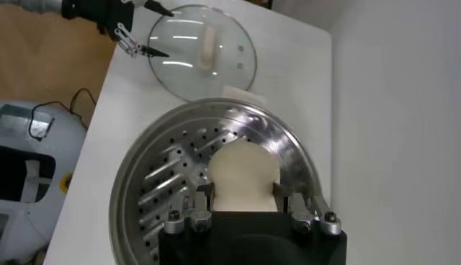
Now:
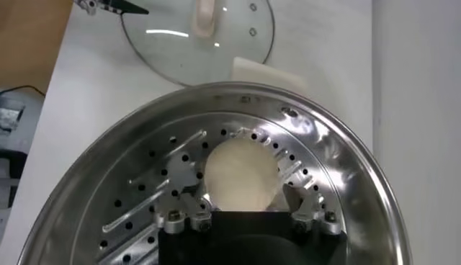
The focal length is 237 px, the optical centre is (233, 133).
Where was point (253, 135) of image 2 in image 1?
[234, 133]
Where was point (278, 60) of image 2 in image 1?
[258, 86]
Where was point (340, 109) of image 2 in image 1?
[305, 123]
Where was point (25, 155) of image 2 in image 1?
[52, 158]
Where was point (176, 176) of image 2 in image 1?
[186, 154]
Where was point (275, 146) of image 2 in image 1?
[249, 140]
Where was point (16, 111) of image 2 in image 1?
[46, 123]
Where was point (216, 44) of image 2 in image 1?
[214, 73]
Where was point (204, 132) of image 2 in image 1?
[203, 129]
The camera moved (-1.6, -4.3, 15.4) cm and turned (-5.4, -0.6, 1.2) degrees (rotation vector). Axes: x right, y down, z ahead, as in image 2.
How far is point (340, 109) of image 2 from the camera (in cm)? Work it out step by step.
Match in image 1: (305, 123)
Lens distortion: small
Corrected for the turn = (305, 123) rotated by (5.4, 0.6, -1.2) degrees = (308, 99)
Shift in x = 308 - 340 = -32 px
Pixels from centre = 308 - 233 = 75 px
Depth = (focal length · move right - pixels from centre · move ahead) / shift = (237 · (-1.6) - 75 · 15.4) / (-32) = (-379.2 - 1155) / (-32) = -1534.2 / (-32) = 47.9 cm
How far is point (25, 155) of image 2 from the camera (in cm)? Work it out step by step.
Match in image 1: (52, 158)
Lens distortion: small
Corrected for the turn = (52, 158) rotated by (5.4, 0.6, -1.2) degrees = (57, 139)
Shift in x = 57 - 25 = 32 px
Pixels from centre = 57 - 233 = -176 px
Depth = (focal length · move right - pixels from centre · move ahead) / shift = (237 · (-1.6) - (-176) · 15.4) / 32 = (-379.2 - (-2710.4)) / 32 = 2331.2 / 32 = 72.8 cm
